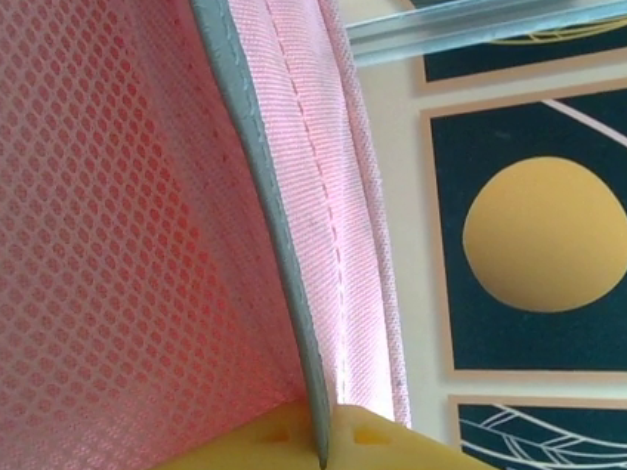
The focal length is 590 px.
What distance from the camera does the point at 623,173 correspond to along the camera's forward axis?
24.81 inches

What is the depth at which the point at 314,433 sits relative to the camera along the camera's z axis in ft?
0.263

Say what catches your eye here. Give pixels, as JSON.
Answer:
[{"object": "grey piping", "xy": [262, 170]}]

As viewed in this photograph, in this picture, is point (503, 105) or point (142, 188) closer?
point (142, 188)

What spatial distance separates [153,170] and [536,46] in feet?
2.105

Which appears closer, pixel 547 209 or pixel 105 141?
pixel 105 141

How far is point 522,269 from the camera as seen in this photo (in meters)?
0.680

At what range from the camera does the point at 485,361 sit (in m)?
0.704

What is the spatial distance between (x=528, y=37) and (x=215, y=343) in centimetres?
64.9

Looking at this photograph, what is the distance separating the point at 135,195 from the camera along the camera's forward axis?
112 millimetres

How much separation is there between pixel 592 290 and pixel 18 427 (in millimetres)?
664

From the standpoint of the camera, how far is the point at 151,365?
4.31 inches

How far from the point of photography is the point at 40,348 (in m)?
0.099

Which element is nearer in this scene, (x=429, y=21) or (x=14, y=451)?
(x=14, y=451)

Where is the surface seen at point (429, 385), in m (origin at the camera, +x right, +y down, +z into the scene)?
(0.145, 0.187, 0.733)

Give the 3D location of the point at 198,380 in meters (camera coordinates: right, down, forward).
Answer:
(-0.022, 0.028, 0.112)

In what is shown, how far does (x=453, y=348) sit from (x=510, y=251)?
13.7cm

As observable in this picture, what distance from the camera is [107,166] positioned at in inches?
4.30
